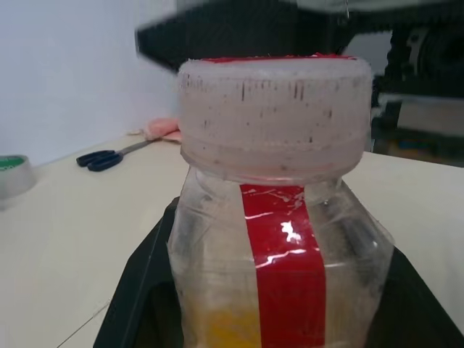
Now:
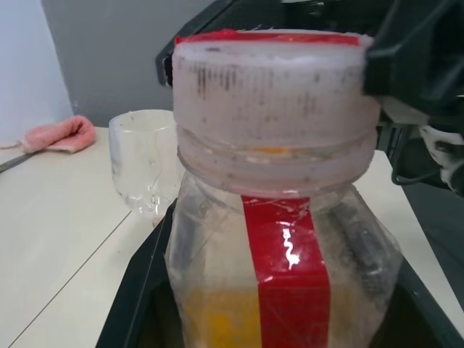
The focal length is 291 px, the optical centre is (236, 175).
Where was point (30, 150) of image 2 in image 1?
[150, 138]
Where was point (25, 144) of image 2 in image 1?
[147, 132]
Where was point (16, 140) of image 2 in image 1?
[139, 128]
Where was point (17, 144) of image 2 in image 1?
[140, 132]
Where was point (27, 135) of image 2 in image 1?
[150, 124]
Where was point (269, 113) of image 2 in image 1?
moved
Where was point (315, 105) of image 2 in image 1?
moved
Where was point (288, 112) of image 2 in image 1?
moved
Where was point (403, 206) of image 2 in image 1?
out of view
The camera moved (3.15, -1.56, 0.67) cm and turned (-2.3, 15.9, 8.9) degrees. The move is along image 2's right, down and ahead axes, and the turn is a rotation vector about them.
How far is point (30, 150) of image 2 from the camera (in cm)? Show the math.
Match in image 1: (150, 138)
Lens distortion: too large to triangulate
Depth ≈ 59.0 cm
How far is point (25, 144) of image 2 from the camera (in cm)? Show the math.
Match in image 1: (147, 132)
Lens distortion: too large to triangulate
Depth ≈ 58.7 cm
